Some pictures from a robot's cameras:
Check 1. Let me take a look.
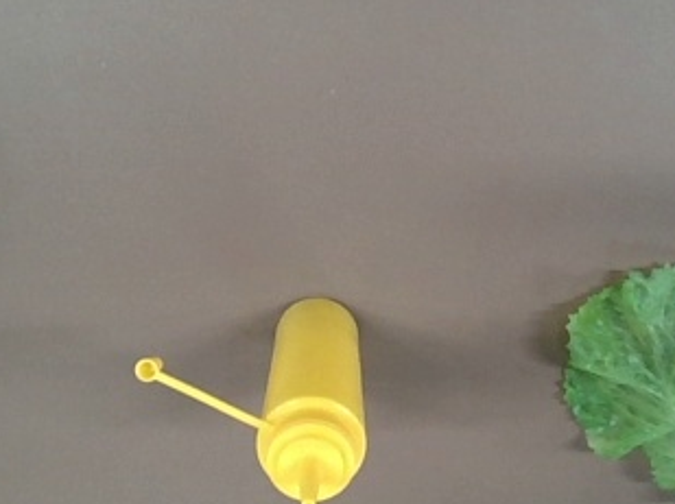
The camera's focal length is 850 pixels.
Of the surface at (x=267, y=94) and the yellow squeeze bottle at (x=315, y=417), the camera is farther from the surface at (x=267, y=94).
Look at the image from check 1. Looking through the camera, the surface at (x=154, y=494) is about 52.3 centimeters away.
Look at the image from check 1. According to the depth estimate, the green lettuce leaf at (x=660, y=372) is 47.4 centimeters from the camera.
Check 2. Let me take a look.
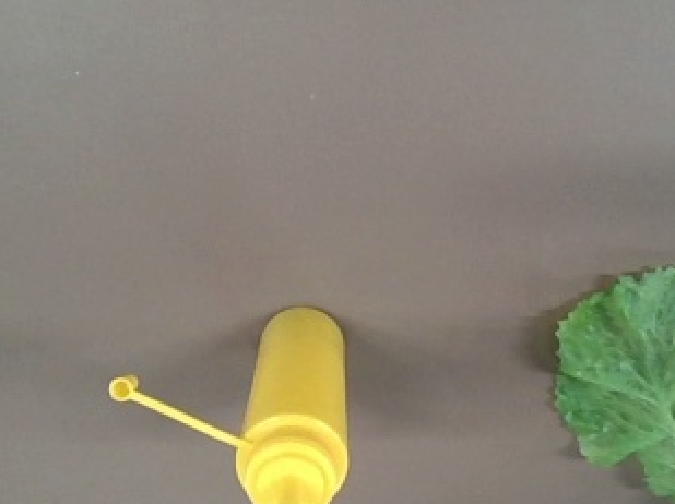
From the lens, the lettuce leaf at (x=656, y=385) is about 46.4 centimeters away.
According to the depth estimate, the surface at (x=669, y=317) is 46.4 centimeters from the camera.
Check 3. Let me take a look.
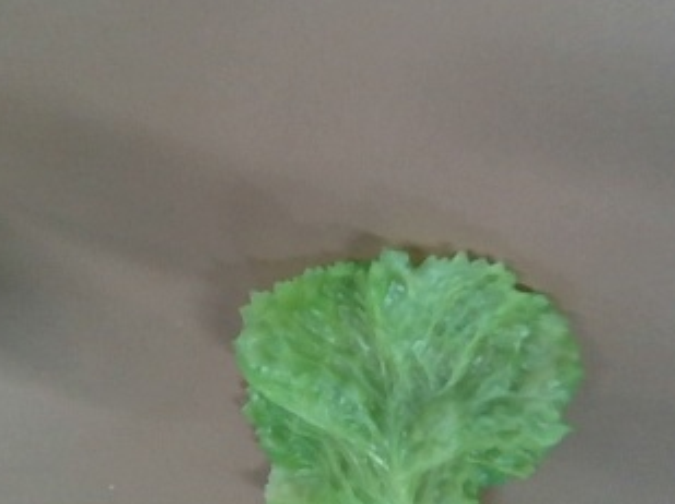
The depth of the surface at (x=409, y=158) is 25.5 centimeters.
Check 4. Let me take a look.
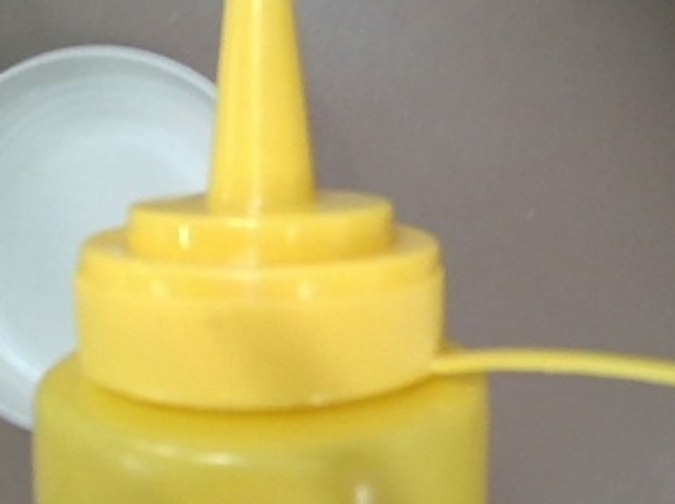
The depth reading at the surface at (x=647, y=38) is 43.4 centimeters.
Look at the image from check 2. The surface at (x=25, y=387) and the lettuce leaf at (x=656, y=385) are 36.0 centimeters apart.
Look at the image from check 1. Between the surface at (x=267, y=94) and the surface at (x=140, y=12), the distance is 7.7 centimeters.
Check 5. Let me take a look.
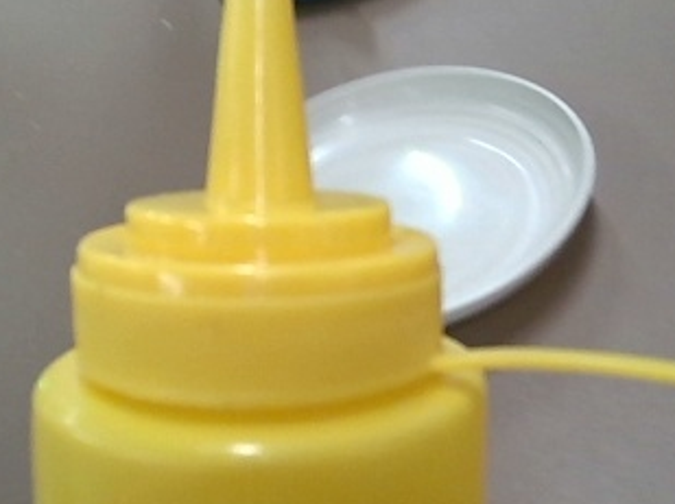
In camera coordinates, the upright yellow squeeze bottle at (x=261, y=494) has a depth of 8.2 centimeters.
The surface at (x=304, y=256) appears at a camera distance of 8.7 centimeters.
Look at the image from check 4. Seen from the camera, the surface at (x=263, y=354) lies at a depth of 8.4 centimeters.
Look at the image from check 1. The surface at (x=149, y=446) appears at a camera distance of 51.4 centimeters.
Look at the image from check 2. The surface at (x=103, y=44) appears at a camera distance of 43.9 centimeters.
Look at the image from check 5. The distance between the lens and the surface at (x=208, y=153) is 53.4 centimeters.
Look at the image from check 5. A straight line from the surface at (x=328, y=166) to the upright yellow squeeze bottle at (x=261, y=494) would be 40.0 centimeters long.
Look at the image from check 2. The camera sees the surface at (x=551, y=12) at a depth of 43.4 centimeters.
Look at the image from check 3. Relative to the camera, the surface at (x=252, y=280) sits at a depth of 28.2 centimeters.
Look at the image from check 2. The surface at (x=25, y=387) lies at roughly 49.3 centimeters from the camera.
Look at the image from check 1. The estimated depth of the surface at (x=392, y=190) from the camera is 47.1 centimeters.
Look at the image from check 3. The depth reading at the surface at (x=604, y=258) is 26.1 centimeters.
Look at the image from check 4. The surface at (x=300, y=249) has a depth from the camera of 8.6 centimeters.
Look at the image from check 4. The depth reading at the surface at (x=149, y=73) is 42.9 centimeters.
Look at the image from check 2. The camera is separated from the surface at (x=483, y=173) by 45.7 centimeters.
